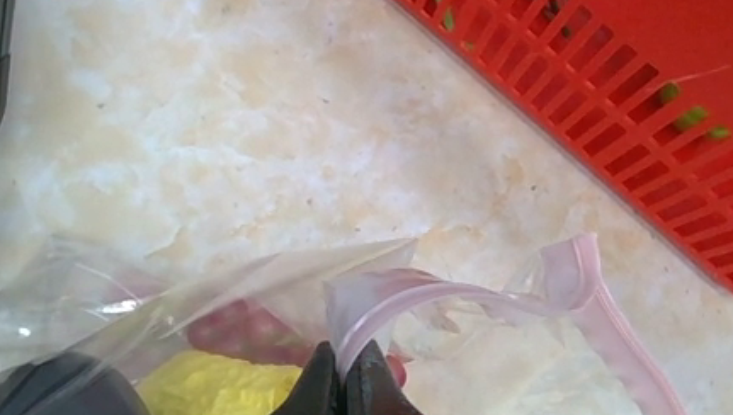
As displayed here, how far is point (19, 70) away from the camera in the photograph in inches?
16.03

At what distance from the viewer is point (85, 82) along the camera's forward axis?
41.5cm

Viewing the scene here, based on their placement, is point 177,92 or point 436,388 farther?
point 177,92

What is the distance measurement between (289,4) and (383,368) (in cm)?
38.3

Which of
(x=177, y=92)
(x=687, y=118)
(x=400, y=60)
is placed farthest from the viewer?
(x=400, y=60)

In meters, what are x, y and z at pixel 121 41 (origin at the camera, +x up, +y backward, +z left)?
(0.096, -0.430, 0.143)

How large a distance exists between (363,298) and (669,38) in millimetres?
276

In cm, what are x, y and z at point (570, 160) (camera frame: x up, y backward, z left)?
(3.0, -48.2, -13.2)

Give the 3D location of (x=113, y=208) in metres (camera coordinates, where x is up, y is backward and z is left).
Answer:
(-0.001, -0.391, 0.136)

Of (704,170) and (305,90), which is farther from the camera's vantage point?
(305,90)

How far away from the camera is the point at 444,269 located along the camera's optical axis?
429 millimetres

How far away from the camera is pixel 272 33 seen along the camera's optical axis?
0.460m

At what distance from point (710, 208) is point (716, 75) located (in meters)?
0.095

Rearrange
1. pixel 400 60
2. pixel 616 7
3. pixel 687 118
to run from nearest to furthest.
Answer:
pixel 616 7
pixel 687 118
pixel 400 60

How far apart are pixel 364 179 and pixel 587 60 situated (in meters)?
0.141

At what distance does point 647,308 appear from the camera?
456mm

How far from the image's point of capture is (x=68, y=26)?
425 millimetres

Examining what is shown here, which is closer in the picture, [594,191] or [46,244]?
[46,244]

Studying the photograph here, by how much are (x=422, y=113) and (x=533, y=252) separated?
110mm

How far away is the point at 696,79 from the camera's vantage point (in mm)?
366

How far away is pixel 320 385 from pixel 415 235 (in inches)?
12.69

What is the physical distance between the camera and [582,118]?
17.77 inches

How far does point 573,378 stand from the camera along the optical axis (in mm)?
425
